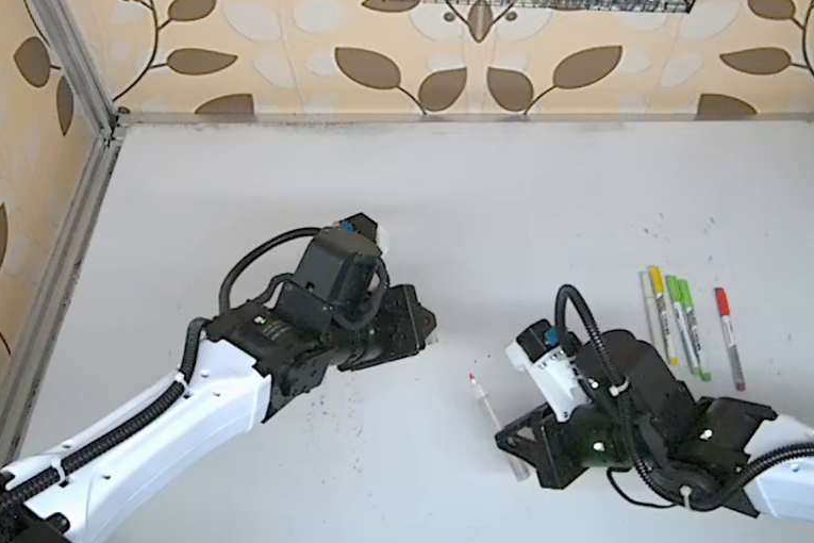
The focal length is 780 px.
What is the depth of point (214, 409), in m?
0.537
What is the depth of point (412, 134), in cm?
123.1
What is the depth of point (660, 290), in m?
1.028
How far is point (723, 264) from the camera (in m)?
1.062
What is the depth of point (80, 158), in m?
1.257
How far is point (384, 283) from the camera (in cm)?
73.6
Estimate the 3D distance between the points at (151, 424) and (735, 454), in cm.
42.1
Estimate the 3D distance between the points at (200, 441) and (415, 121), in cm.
80.7
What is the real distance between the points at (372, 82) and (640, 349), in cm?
71.3
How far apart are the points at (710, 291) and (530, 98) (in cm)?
41.7
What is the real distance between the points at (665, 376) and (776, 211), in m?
0.572
